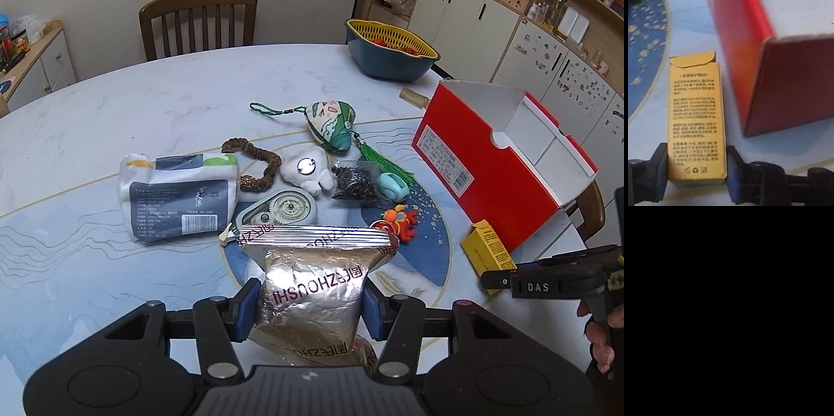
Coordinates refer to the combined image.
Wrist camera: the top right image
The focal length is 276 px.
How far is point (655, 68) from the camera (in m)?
0.19
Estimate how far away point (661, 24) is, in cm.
20.9
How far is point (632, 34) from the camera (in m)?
0.21
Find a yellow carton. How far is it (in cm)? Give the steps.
Pixel: (696, 119)
Opposite edges: (667, 119), (724, 117)
Span in the image = √((724 − 667)² + (119 − 117)²) = 57 px
Real span ≈ 2.7 cm
Depth = focal length × real span / span in the image = 276 × 2.7 / 57 = 13.1 cm
